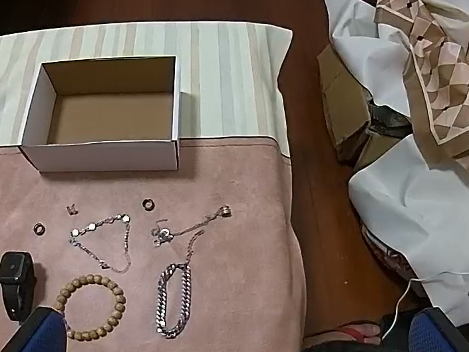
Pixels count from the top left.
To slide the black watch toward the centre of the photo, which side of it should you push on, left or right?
left

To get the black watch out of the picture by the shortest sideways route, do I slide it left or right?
left

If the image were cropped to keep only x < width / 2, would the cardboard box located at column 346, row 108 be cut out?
yes

